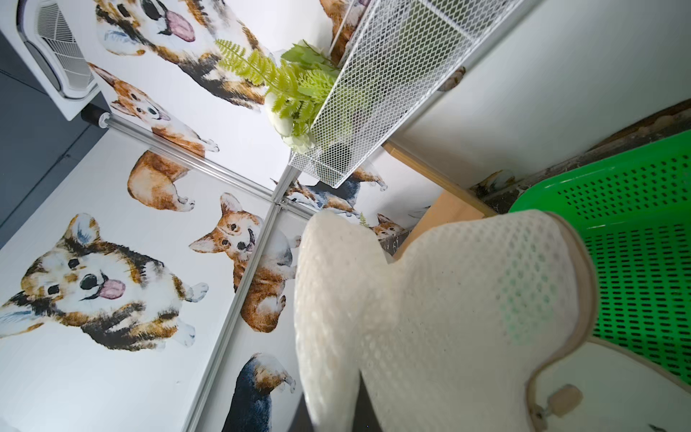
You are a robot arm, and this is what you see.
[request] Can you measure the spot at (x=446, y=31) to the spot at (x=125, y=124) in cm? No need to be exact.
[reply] 89
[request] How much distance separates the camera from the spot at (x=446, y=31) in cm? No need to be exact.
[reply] 25
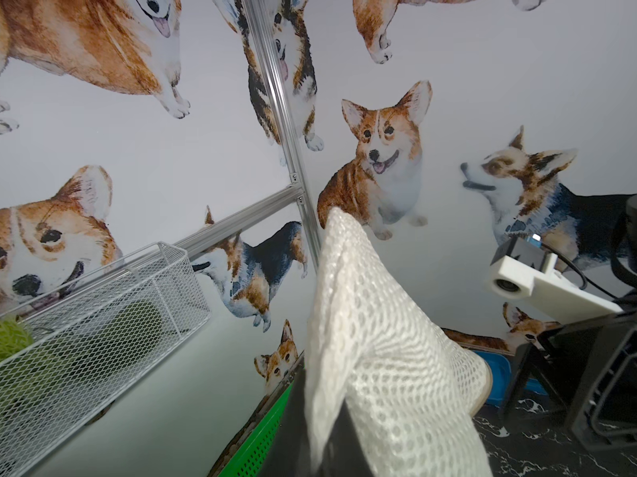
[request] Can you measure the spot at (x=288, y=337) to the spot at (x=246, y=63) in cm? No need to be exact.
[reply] 68
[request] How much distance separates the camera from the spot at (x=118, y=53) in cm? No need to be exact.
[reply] 43
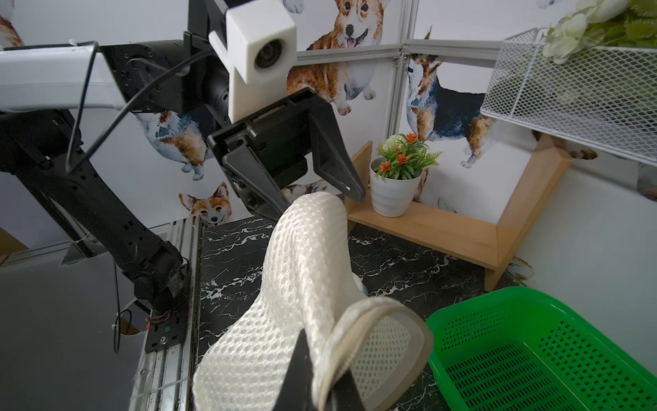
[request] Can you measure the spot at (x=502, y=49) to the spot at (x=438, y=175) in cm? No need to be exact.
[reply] 39
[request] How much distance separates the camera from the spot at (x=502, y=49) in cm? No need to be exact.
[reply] 38
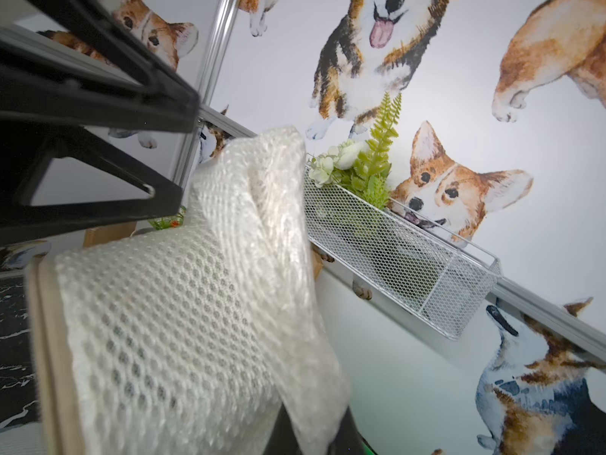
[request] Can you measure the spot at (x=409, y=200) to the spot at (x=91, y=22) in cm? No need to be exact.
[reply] 49
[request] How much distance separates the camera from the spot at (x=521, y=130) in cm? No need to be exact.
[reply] 41
